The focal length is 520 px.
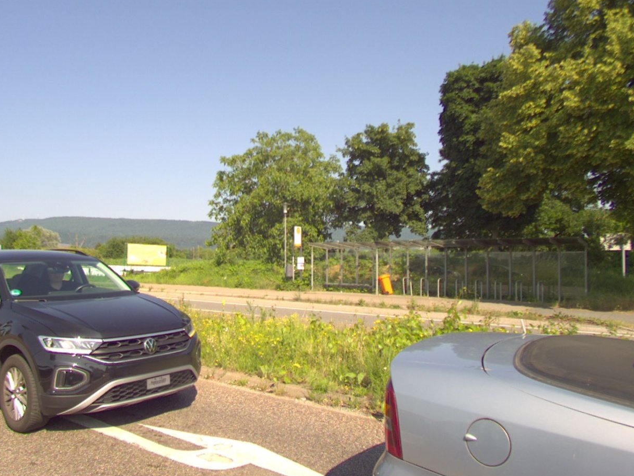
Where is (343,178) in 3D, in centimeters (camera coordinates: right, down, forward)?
(170, -397, 3641)

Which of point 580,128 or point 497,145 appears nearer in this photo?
point 580,128

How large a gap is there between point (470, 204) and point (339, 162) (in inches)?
473

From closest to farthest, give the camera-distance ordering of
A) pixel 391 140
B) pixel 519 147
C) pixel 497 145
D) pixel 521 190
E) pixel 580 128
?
pixel 580 128
pixel 519 147
pixel 521 190
pixel 497 145
pixel 391 140

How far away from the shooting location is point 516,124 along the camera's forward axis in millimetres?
22771

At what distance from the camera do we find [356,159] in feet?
115

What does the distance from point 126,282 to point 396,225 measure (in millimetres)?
29092

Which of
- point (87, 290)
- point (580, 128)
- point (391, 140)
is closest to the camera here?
point (87, 290)

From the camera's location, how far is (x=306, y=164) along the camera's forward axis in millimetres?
34359

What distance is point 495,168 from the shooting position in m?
25.7

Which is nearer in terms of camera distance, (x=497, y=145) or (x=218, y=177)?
(x=497, y=145)

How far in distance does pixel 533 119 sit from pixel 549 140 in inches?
107

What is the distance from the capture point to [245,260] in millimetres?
34187

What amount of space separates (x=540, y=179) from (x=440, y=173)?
18346 millimetres

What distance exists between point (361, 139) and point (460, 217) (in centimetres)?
758

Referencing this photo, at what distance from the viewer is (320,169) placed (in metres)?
37.4

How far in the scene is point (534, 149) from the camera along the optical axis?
20.0m

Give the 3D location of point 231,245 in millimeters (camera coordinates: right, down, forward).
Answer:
(-6073, 481, 36375)

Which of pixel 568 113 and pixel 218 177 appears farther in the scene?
pixel 218 177

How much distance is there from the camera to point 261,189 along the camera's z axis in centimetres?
3382

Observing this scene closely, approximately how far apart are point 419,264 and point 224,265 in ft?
40.4

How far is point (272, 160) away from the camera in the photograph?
117 ft

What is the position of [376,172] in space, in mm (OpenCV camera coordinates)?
(3608, -4021, 33700)
